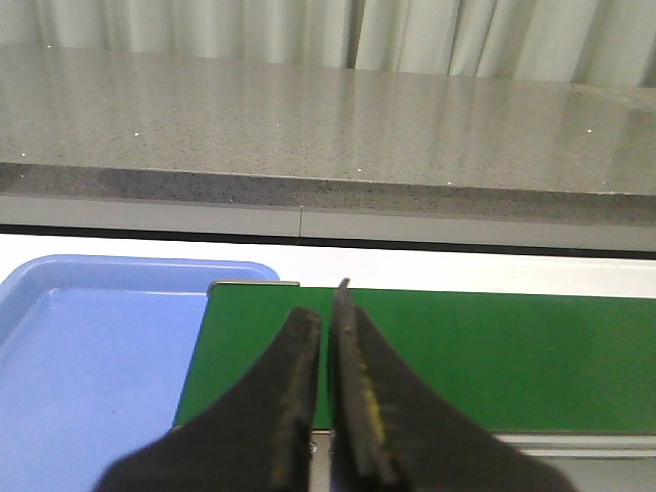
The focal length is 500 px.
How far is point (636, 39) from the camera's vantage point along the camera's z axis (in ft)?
3.662

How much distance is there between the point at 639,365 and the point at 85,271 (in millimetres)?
512

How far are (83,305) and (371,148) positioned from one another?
40.8cm

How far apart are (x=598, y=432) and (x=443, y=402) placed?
1.049 ft

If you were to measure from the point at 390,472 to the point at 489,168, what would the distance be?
63.5cm

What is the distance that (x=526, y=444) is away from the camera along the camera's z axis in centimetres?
33.0

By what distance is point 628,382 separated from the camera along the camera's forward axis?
36.9 centimetres

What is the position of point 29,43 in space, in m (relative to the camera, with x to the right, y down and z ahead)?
(-0.682, -0.409, 1.153)

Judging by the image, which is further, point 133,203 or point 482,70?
point 482,70

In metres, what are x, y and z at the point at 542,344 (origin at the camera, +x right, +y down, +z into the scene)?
(0.169, 0.096, 0.400)

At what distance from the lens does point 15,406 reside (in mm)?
398

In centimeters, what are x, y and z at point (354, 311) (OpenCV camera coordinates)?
(0.5, 1.9, 10.9)

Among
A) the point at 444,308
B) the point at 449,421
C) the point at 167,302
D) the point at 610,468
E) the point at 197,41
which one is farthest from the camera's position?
the point at 197,41

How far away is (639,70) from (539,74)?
221 mm

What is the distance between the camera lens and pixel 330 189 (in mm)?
604

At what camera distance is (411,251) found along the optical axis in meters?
0.646

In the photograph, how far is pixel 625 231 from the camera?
64.2 cm

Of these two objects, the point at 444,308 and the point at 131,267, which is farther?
the point at 131,267

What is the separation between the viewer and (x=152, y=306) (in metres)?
0.513

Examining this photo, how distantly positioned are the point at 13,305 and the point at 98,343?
9.4 cm

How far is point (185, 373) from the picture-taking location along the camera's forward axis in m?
0.438

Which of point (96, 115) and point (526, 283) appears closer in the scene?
point (526, 283)

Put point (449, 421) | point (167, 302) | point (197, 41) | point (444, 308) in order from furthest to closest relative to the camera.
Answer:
1. point (197, 41)
2. point (167, 302)
3. point (444, 308)
4. point (449, 421)
